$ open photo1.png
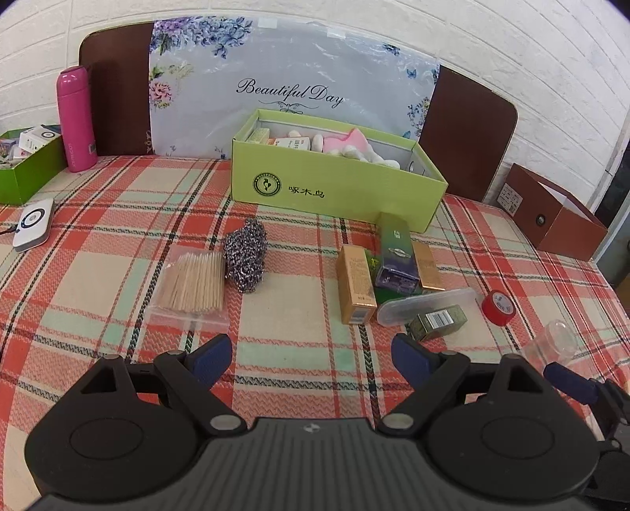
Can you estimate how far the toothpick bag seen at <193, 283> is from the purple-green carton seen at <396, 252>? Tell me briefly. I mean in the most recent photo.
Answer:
Straight line: 20.2 cm.
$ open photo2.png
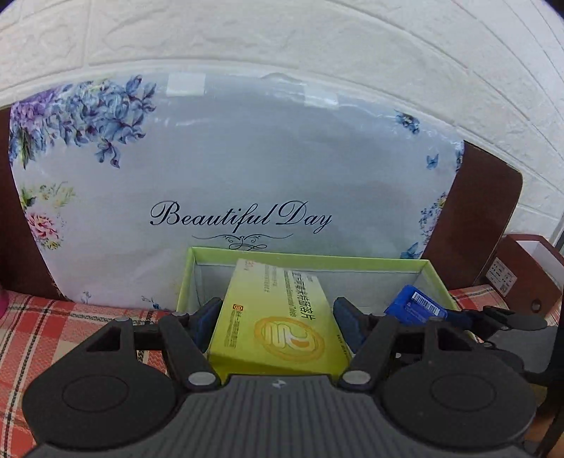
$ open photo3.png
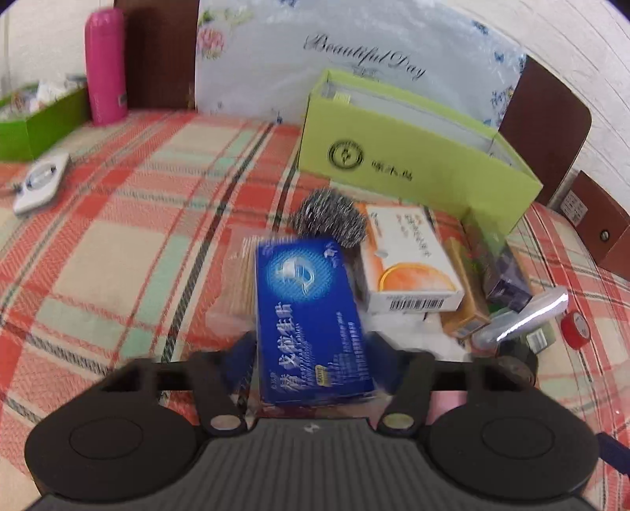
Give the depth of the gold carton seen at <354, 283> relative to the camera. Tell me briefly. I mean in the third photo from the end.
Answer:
Roughly 26.5 cm from the viewpoint.
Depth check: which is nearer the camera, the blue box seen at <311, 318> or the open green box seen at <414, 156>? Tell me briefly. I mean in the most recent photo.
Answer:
I'd say the blue box.
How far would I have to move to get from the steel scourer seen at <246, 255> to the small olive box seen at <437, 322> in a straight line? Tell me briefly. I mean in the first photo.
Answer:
Straight line: 19.2 cm.
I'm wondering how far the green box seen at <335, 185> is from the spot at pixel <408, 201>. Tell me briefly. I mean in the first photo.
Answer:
That's roughly 10.1 cm.
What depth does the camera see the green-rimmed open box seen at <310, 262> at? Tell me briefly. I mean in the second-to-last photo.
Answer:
26.7 cm or so.
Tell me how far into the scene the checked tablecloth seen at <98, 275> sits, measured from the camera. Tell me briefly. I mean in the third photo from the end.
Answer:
Looks like 24.5 cm.
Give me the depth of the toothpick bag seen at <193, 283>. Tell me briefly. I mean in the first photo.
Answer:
Around 26.2 cm.
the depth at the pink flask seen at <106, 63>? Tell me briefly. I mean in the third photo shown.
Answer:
Close to 26.4 cm.
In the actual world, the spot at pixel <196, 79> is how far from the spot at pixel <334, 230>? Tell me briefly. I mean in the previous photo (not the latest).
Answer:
It's about 19.2 cm.
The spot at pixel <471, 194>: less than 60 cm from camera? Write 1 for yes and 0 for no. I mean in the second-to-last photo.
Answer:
1
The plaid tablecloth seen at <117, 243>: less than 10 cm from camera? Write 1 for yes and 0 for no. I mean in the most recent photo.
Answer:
0
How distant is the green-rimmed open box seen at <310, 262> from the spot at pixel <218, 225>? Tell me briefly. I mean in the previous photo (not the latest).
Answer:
roughly 10.1 cm
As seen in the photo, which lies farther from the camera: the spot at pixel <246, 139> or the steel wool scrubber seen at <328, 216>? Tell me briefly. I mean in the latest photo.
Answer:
The spot at pixel <246, 139> is deeper.
